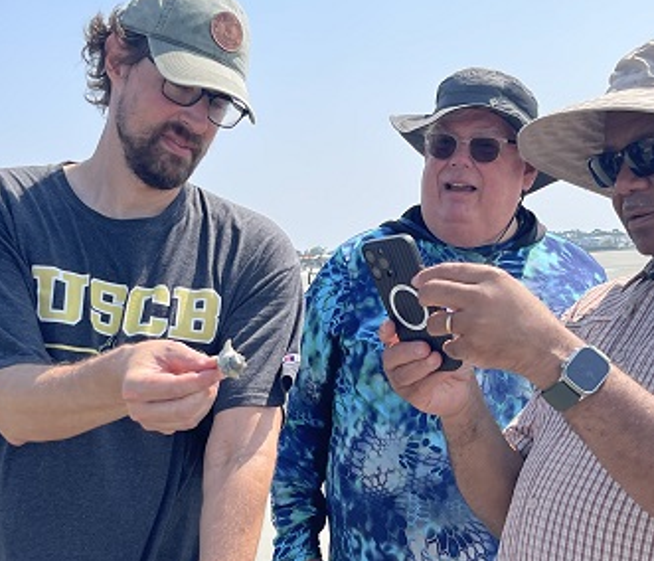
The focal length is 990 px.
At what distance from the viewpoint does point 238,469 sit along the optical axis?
221cm

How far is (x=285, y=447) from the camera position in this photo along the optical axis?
3.24 m

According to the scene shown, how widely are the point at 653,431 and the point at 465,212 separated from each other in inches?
57.4

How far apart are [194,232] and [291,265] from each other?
0.87ft

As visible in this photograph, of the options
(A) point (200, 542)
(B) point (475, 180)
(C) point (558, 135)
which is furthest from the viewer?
(B) point (475, 180)

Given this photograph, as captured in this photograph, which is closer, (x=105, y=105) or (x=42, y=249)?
(x=42, y=249)

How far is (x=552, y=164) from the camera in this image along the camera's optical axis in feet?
9.03

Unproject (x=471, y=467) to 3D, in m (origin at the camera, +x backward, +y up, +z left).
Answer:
(-2.43, -0.46, -0.35)

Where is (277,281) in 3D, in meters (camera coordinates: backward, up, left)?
(-2.47, 0.00, 0.12)

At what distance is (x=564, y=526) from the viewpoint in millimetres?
2086

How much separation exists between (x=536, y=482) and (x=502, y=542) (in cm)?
19

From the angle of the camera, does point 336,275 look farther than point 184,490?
Yes

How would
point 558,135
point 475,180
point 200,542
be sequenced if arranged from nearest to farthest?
point 200,542 → point 558,135 → point 475,180

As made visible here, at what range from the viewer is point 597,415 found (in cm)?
178

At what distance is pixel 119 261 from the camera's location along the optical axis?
2320 millimetres

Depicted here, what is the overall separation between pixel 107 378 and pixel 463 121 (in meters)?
1.71

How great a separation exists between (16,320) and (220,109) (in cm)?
71

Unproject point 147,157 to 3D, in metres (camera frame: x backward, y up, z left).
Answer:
(-2.34, 0.29, 0.42)

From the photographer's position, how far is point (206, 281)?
2371mm

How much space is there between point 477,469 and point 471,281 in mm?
751

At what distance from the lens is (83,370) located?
1.94 meters

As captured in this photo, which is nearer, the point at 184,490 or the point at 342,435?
the point at 184,490

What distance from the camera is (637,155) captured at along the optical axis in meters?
2.23
